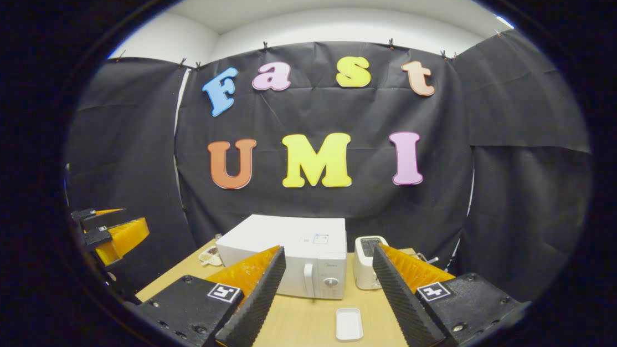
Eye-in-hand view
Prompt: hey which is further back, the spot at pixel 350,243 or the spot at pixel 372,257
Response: The spot at pixel 350,243

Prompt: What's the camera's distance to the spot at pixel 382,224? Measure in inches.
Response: Around 34.2 inches

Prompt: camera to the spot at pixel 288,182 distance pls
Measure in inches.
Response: Around 37.3 inches

